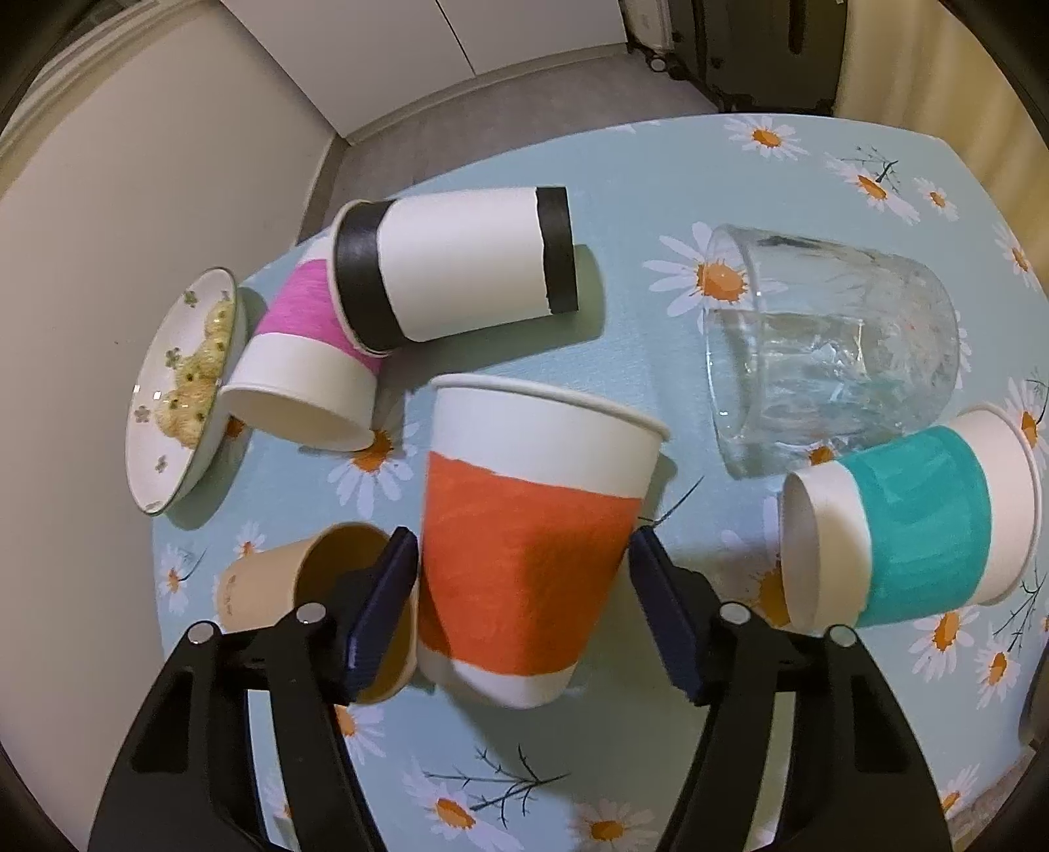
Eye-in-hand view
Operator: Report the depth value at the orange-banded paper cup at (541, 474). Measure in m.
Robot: 0.089 m.
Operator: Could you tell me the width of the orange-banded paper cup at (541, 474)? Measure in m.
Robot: 0.055 m.
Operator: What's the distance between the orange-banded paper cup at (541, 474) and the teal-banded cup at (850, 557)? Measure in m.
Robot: 0.086 m.
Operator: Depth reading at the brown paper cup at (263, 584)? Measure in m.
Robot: 0.119 m.
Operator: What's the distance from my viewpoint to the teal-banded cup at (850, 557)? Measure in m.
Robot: 0.075 m.
